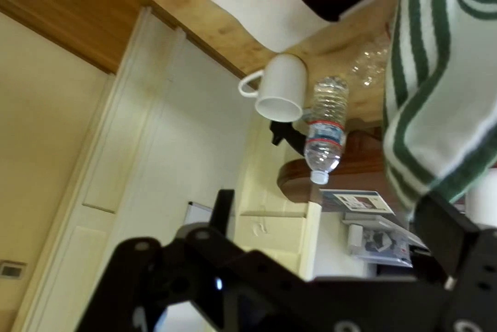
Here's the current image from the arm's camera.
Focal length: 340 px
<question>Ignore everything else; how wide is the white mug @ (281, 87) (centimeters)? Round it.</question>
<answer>11</answer>
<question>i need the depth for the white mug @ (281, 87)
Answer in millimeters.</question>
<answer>547</answer>
